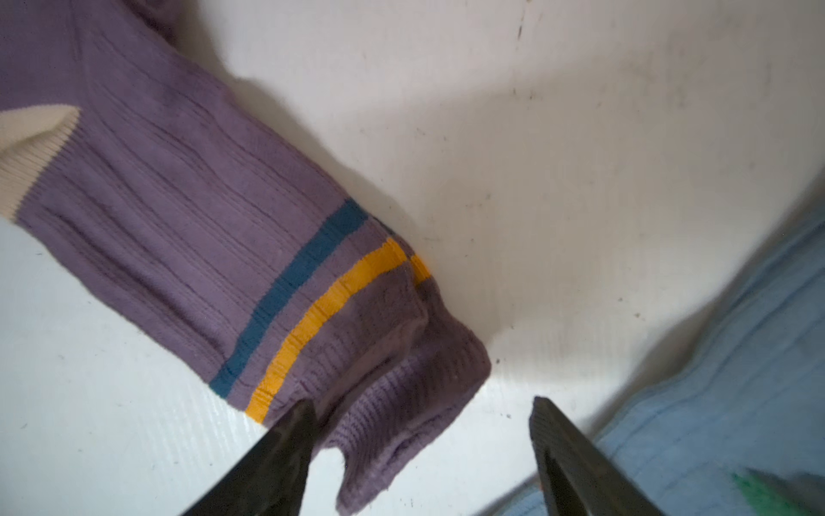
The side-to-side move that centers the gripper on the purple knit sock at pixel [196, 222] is 0.08 m left.
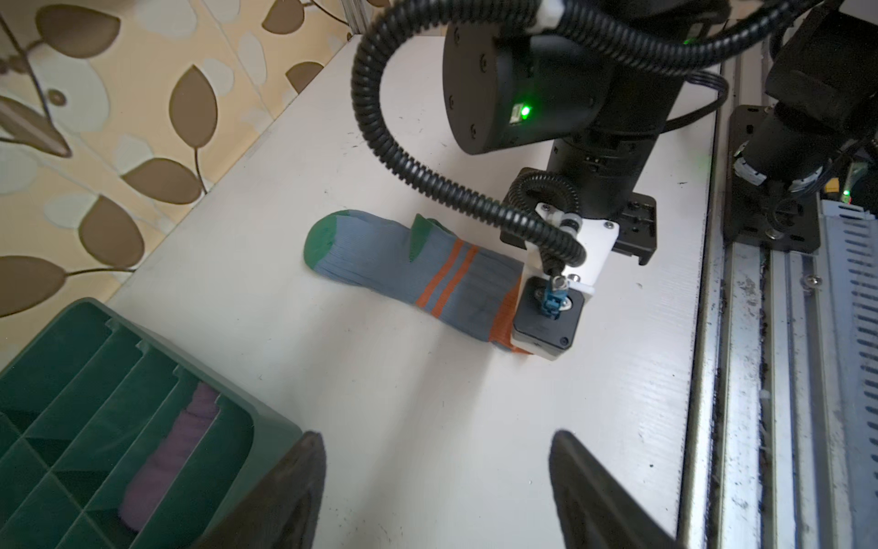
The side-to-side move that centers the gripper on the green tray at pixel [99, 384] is 0.35 m left.
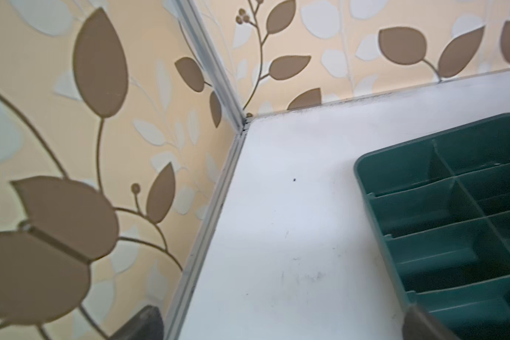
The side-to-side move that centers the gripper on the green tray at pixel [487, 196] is 0.29 m right.
